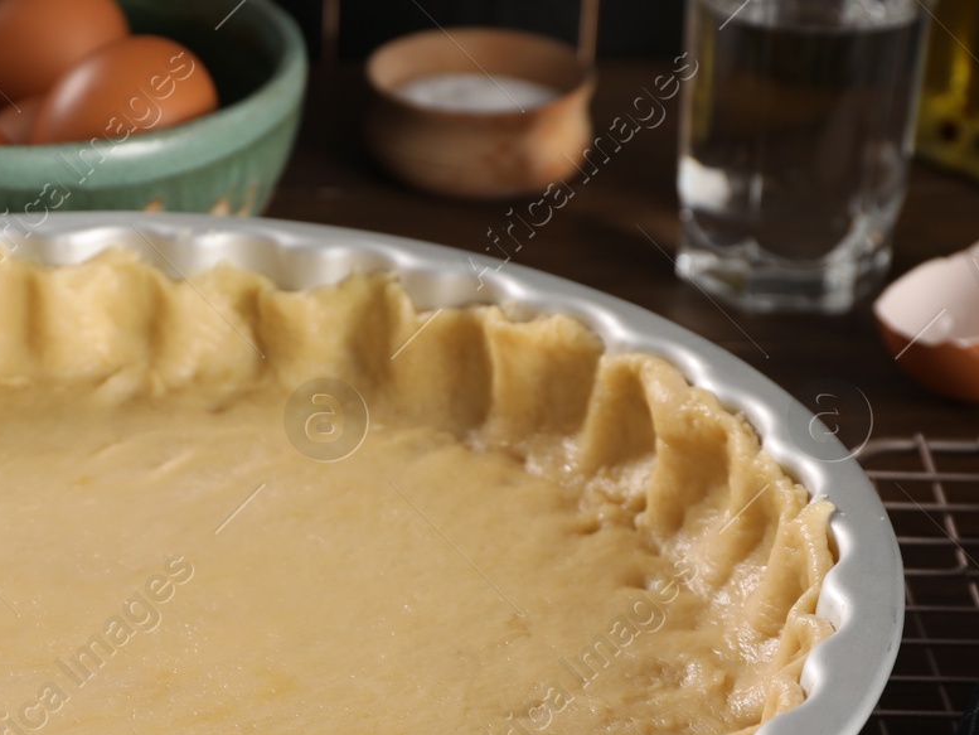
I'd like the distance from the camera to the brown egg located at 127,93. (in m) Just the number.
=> 0.744
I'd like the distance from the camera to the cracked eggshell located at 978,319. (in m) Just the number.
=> 0.746
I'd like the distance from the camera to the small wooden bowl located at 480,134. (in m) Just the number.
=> 0.826
